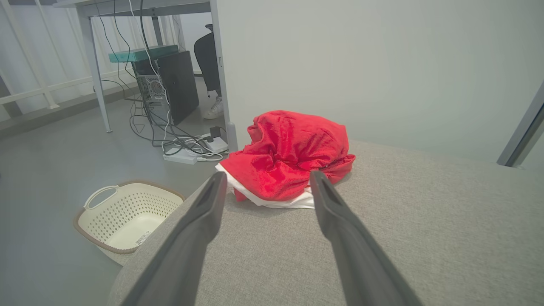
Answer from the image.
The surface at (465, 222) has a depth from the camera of 26.4 centimeters.
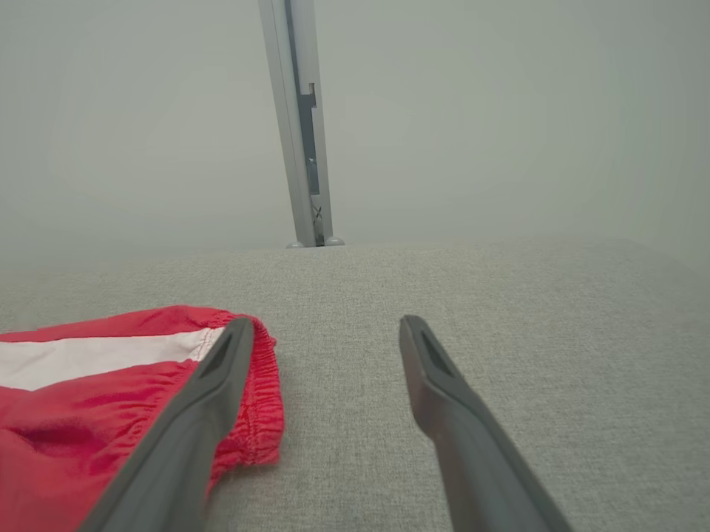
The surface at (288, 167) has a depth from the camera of 64.3 centimeters.
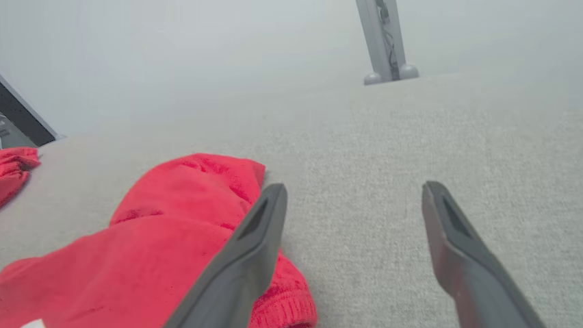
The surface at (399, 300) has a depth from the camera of 19.4 centimeters.
